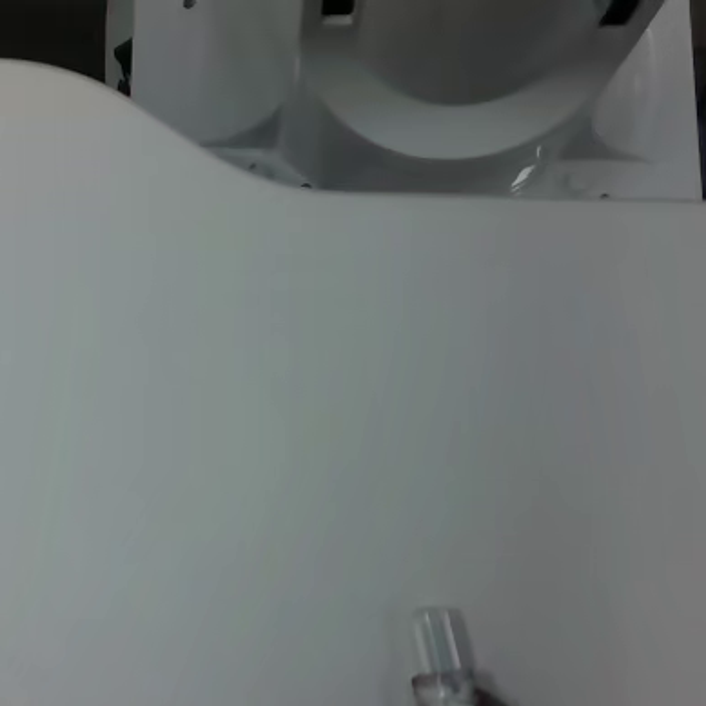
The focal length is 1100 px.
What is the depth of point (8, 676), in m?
0.192
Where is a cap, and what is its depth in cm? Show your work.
Location: (438, 627)
Edge pixels: (436, 608), (447, 672)
Apparent size = √((447 − 436)² + (672 − 608)²) = 65 px
Real size ≈ 1.1 cm
Depth = focal length × real size / apparent size = 1100 × 1.1 / 65 = 18.6 cm
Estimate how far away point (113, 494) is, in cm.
19.9
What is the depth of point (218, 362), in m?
0.205
